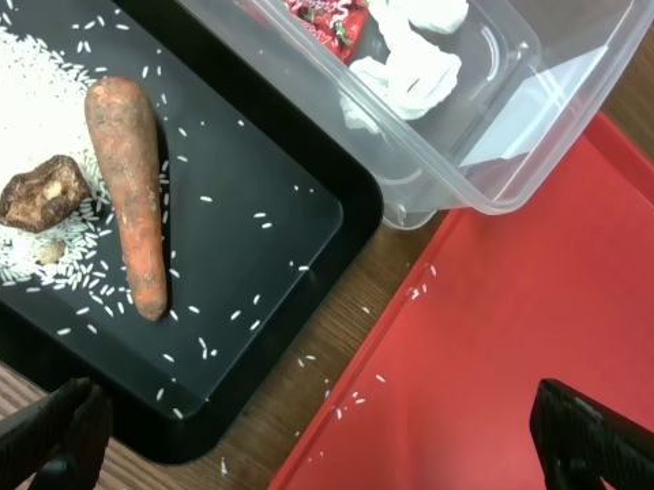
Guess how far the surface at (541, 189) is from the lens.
It's about 0.330 m away.
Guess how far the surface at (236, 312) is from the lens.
It's about 0.263 m away.
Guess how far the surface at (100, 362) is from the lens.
It's about 0.241 m away.
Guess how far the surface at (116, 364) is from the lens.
It's about 0.243 m away.
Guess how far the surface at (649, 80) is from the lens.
It's about 0.372 m away.
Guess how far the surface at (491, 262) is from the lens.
It's about 0.315 m away.
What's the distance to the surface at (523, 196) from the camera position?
About 0.200 m from the camera.
